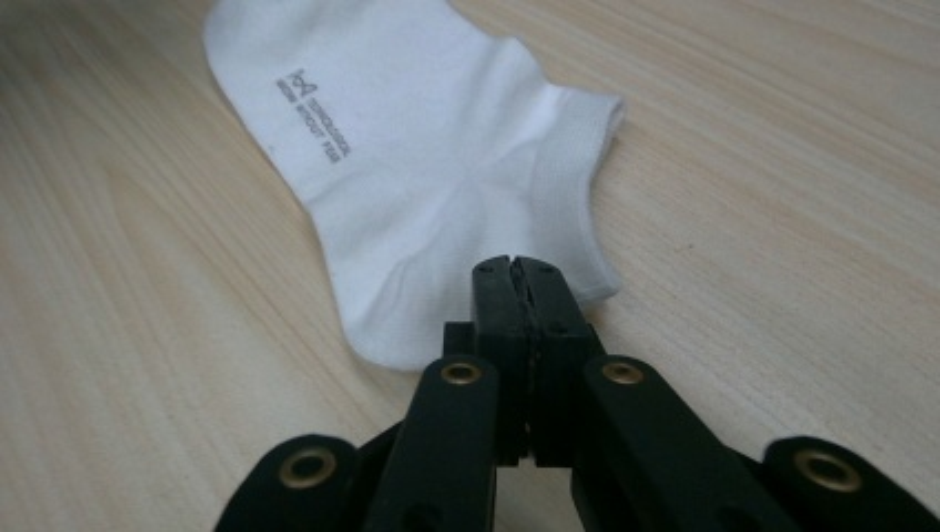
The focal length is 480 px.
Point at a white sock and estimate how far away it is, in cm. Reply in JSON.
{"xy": [435, 151], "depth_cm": 12.9}
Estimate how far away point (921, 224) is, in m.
0.12
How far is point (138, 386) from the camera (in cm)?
12.0
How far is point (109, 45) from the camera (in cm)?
18.2
